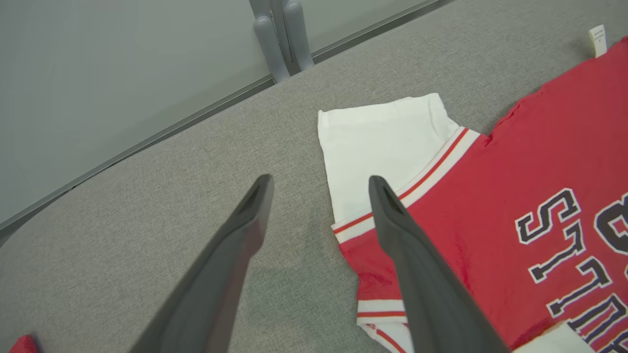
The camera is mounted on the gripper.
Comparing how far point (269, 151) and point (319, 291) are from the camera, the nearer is point (319, 291).
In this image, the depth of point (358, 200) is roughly 216 mm.
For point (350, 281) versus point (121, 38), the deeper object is point (121, 38).
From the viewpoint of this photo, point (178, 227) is 227 mm away.
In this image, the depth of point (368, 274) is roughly 196 mm.
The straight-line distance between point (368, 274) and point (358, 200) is 61 mm.
